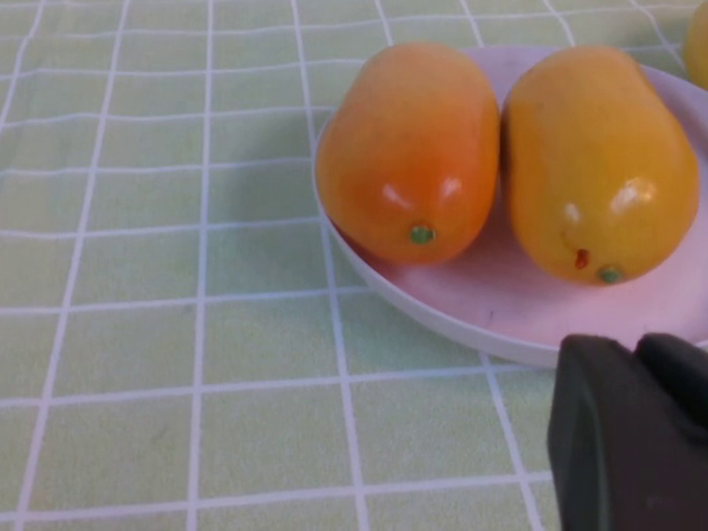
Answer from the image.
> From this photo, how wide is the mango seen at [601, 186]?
around 6.7 centimetres
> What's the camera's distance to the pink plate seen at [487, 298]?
around 28.5 centimetres
